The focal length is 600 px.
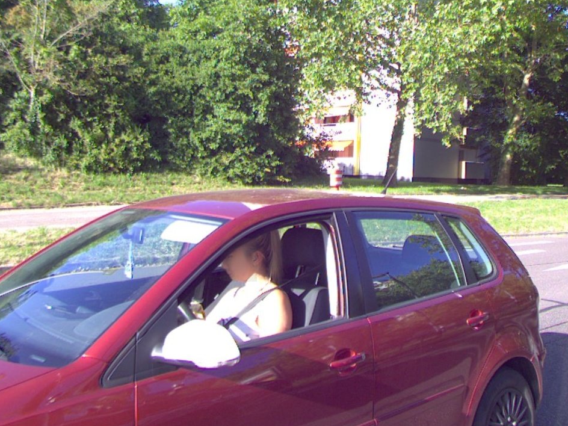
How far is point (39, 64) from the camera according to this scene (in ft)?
61.2

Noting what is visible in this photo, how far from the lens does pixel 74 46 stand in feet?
59.9

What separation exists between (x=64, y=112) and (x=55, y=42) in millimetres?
2356

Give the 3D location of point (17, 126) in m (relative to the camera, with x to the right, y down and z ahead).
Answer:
(-8.39, -2.61, 18.68)

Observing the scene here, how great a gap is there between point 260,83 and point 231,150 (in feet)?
9.02

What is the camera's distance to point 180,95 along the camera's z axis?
21945mm

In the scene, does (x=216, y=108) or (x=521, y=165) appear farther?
(x=521, y=165)

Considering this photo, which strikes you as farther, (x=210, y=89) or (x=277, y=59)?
(x=277, y=59)

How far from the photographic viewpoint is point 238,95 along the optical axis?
74.1 ft

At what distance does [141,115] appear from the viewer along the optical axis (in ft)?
71.9

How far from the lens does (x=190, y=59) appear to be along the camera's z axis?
895 inches

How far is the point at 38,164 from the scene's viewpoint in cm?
1879

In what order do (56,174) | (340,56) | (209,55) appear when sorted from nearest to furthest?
(56,174) → (340,56) → (209,55)

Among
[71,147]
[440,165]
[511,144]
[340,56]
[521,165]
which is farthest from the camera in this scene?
[440,165]

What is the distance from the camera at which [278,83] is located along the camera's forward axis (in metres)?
23.4

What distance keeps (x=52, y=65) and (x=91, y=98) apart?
227 centimetres

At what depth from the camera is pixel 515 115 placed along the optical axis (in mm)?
35344

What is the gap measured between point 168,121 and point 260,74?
3965 millimetres

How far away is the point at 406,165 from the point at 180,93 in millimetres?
26678

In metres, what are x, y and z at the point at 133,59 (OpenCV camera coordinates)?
(-5.69, -5.62, 22.36)

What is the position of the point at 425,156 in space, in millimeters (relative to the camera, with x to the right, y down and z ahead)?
(10921, -4258, 45830)

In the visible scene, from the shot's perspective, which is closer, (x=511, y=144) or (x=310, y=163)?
(x=310, y=163)

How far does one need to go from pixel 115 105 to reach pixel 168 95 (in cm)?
210
